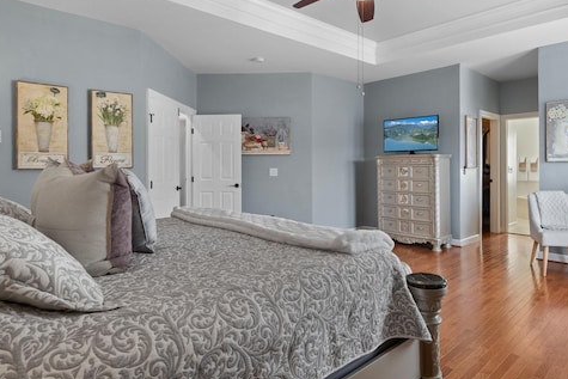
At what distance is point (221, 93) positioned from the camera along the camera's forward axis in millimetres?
5463

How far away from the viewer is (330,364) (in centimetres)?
126

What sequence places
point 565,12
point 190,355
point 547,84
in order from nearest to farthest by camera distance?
point 190,355, point 565,12, point 547,84

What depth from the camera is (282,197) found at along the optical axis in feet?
18.3

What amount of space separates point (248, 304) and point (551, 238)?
395 centimetres

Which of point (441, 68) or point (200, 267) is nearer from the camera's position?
point (200, 267)

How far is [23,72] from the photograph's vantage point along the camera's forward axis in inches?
123

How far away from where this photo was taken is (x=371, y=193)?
20.3 feet

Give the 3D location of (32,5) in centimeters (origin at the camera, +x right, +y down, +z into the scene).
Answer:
(-214, -158, 313)

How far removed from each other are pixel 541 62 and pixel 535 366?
3743mm

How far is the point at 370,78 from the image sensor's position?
5.81 metres

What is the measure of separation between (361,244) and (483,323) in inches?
69.6

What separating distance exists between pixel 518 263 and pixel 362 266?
12.4 ft

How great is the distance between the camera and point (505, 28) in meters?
3.76

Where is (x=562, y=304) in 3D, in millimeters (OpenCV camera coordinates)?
(2304, 944, 2987)

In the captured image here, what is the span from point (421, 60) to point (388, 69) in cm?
60

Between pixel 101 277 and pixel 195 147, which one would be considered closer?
pixel 101 277

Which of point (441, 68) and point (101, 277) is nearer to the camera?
point (101, 277)

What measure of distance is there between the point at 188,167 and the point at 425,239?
349 centimetres

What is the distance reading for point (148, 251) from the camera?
1561mm

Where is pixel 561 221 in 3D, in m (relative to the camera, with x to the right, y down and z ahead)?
(3.11, 0.36, 4.00)

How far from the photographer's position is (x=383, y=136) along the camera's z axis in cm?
598

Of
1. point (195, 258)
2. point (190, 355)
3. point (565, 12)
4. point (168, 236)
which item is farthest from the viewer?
point (565, 12)
